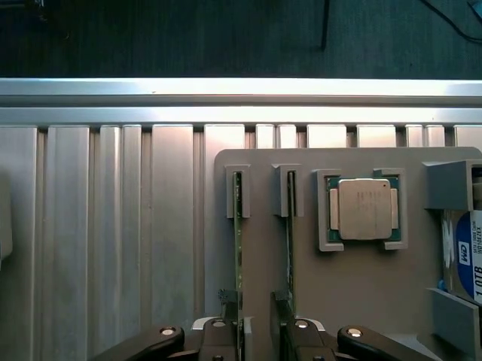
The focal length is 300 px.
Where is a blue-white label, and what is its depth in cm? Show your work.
Position in the image: (469, 226)
Edge pixels: (468, 212), (468, 292)
Size in the image = 292 - 212 = 80 px
Actual size ≈ 5.4 cm
Distance from the camera = focal length × actual size / size in the image = 300 × 5.4 / 80 = 20.2 cm
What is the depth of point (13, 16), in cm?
107.5
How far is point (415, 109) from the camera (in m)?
0.237
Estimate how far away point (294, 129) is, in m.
0.232
